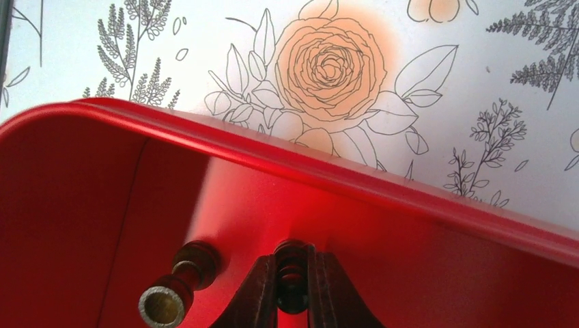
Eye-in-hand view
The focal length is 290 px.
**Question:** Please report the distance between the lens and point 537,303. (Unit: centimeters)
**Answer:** Around 10.5 centimeters.

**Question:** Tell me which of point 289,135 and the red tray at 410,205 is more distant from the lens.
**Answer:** Farther: point 289,135

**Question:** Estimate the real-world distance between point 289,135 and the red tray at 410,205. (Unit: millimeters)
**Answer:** 65 millimeters or so.

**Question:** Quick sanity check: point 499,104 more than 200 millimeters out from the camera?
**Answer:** nope

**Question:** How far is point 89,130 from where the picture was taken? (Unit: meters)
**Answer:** It's about 0.072 meters away.

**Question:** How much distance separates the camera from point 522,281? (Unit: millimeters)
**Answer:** Point 522,281 sits about 105 millimeters away.

